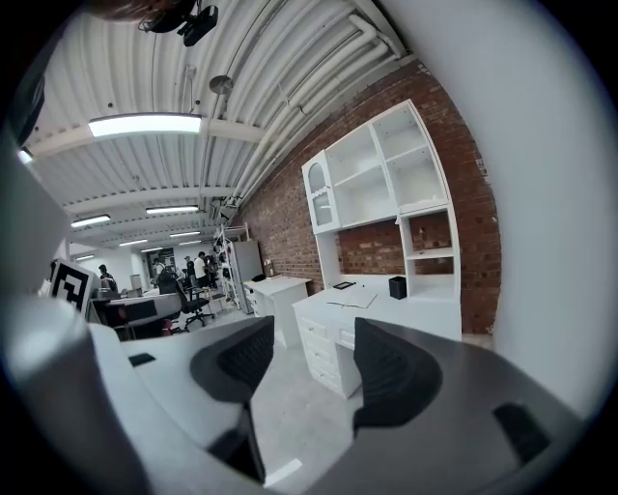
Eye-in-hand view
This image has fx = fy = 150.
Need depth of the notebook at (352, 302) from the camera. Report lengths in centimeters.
About 92.8 centimeters from the camera.
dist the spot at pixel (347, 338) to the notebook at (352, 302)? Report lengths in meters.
~0.269 meters
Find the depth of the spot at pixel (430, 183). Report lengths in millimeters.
Maybe 755 millimeters.
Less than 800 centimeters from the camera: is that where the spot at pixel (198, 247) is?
yep
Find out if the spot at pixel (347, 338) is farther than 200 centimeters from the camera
nope
